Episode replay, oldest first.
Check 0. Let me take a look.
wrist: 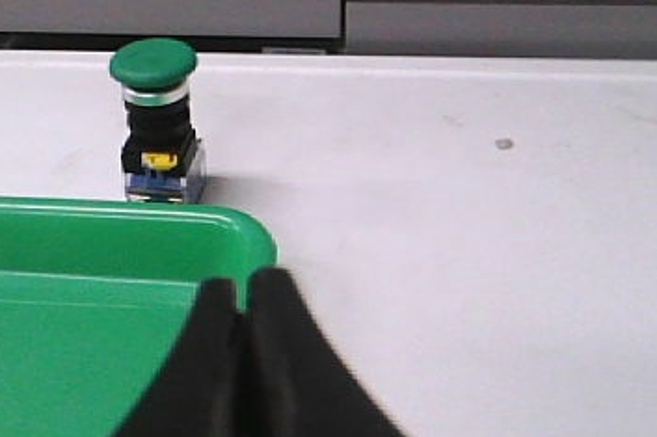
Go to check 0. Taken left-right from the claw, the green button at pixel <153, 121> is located 1.6 in to the left.
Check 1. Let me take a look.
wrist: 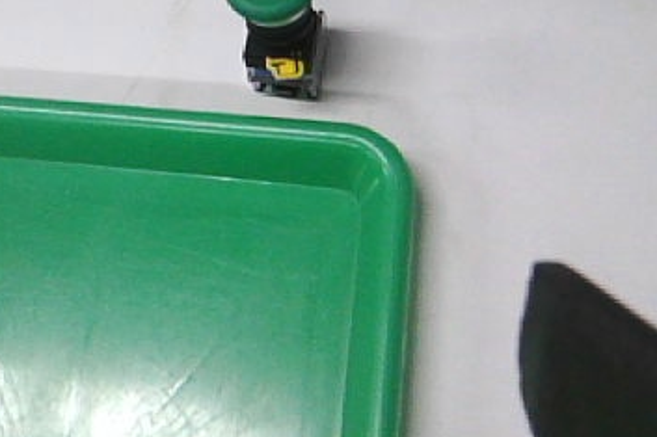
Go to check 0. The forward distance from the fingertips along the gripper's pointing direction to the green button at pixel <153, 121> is 10.5 in.
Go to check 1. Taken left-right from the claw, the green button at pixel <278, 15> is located 0.4 in to the right.
